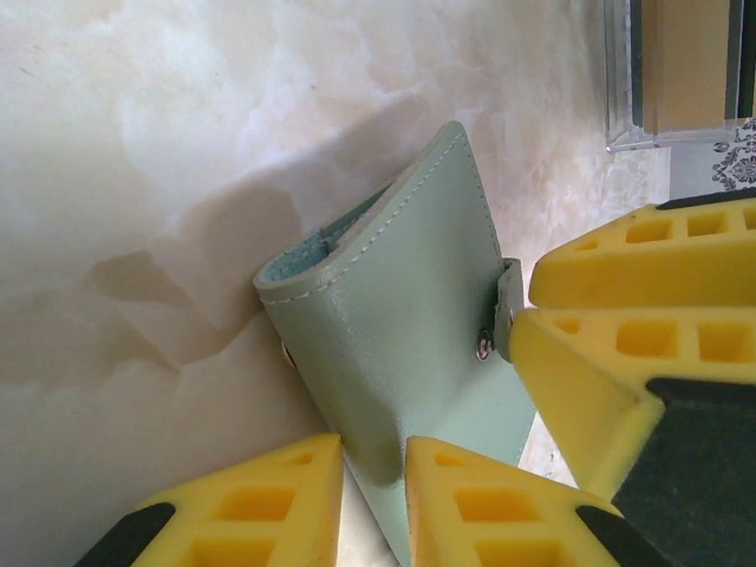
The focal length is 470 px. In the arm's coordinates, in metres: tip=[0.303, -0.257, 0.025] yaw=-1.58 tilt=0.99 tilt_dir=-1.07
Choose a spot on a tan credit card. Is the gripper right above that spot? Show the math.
Tan credit card: pixel (685, 60)
Where the gripper would land: (374, 457)
Gap right in the picture ≈ 0.235 m
Gap up in the picture ≈ 0.153 m
Picture right, in the arm's axes = (cos(yaw), sin(yaw)) = (cos(-1.58), sin(-1.58)) = (-0.009, -1.000)
Picture up, in the arm's axes = (-sin(yaw), cos(yaw)) = (1.000, -0.009)
Move = gap right × picture right + gap up × picture up = 0.235 × (-0.009, -1.000) + 0.153 × (1.000, -0.009) = (0.151, -0.236) m
New position = tip + move = (0.303, -0.257) + (0.151, -0.236) = (0.454, -0.493) m
Length of the move = √(0.151² + (-0.236)²) = 0.280 m
Lined up (within 0.02 m)? 0.280 ≥ 0.02, so no
